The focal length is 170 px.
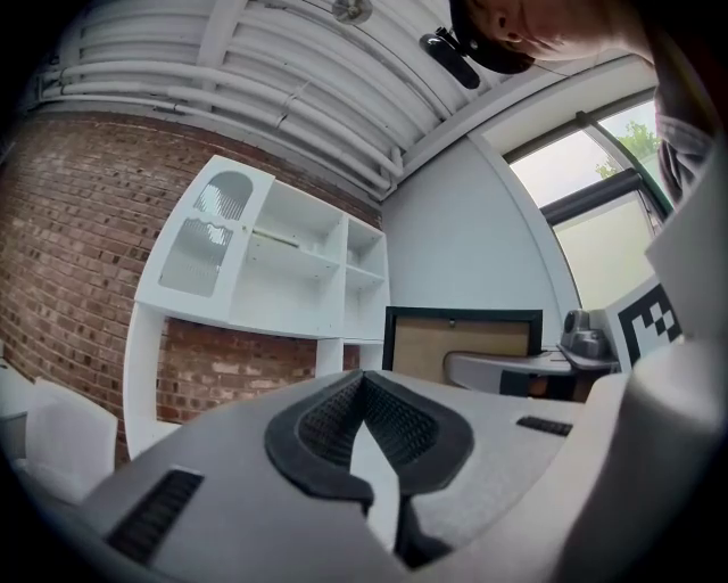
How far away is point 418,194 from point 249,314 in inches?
60.15

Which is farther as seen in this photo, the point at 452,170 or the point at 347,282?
the point at 452,170

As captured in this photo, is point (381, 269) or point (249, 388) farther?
point (381, 269)

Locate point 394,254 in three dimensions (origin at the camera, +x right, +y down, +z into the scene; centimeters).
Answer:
(25.3, -30.0, 142.4)

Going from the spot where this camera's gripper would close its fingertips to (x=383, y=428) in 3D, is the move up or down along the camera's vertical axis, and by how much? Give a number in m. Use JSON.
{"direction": "down", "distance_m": 0.027}

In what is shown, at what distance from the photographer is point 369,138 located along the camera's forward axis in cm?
125.7

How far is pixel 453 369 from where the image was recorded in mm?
127

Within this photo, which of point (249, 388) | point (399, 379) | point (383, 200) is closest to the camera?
point (399, 379)

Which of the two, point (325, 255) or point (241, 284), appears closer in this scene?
point (241, 284)

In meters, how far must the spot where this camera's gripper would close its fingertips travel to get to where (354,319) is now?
0.926

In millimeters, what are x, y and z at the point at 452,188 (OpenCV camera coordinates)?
(657, -760, 1095)

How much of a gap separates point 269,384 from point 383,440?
849 mm

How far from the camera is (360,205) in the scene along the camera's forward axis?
149.9 cm

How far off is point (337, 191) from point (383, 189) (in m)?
0.405

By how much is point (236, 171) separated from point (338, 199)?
909 millimetres

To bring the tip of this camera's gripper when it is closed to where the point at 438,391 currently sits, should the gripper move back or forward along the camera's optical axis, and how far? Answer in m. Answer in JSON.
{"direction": "back", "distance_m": 0.032}

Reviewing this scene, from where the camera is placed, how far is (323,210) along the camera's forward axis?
83.4 centimetres

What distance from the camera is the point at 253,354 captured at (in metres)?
0.689

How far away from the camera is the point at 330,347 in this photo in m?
0.703

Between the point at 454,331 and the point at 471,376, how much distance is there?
0.135ft

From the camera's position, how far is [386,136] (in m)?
1.245

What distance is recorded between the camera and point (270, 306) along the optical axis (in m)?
0.738

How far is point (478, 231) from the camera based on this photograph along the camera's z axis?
2.947ft

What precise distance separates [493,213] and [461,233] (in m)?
0.234

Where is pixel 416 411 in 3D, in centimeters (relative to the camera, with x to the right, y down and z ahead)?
(2.3, 5.3, 6.4)

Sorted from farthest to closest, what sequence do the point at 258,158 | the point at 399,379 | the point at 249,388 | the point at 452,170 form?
1. the point at 452,170
2. the point at 258,158
3. the point at 249,388
4. the point at 399,379

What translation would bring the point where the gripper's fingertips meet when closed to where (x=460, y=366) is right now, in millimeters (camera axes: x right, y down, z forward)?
(69, 8, 11)
